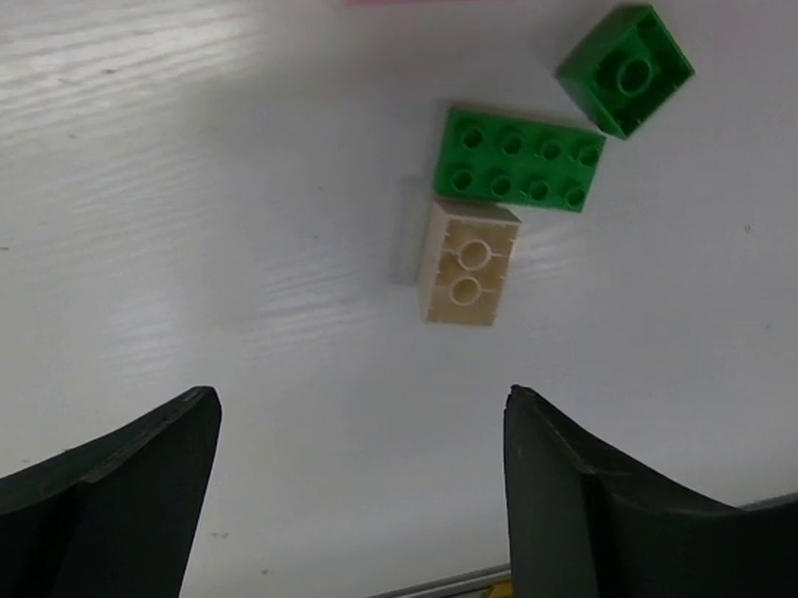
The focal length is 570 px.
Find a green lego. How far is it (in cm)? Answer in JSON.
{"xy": [628, 66], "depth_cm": 20.1}
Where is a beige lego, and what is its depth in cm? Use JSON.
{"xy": [469, 236], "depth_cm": 22.3}
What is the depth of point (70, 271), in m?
0.231
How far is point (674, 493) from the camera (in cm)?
8.1
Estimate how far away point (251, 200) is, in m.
0.226
